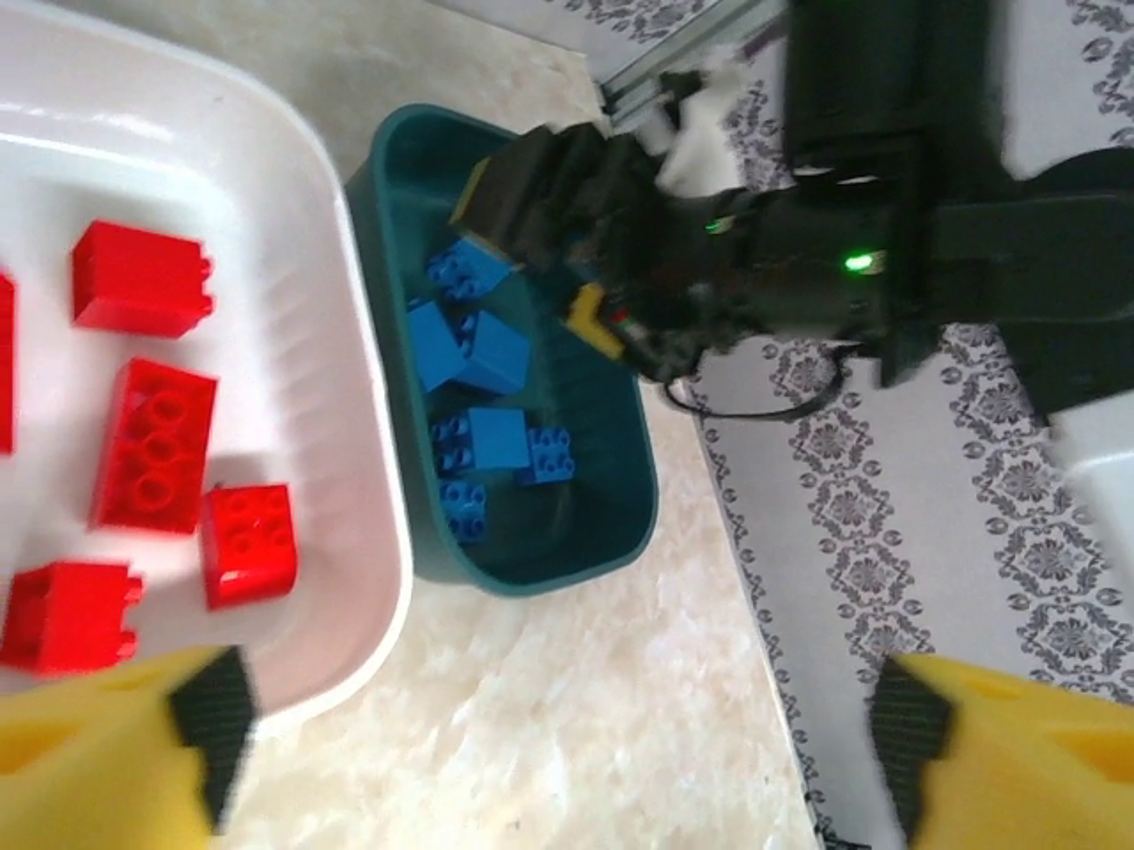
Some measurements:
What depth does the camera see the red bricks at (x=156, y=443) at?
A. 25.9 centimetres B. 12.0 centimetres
A
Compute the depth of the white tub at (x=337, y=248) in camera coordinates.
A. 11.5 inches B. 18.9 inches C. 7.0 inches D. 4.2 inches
A
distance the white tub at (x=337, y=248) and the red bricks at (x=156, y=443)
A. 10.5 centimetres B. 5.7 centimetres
A
